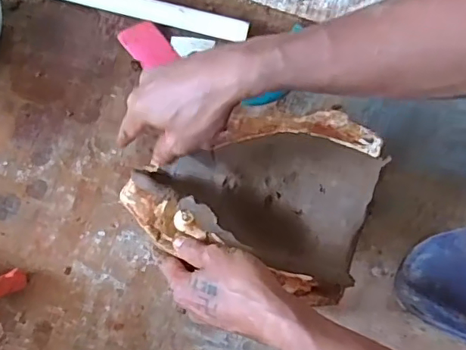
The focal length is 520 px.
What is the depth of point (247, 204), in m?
0.464
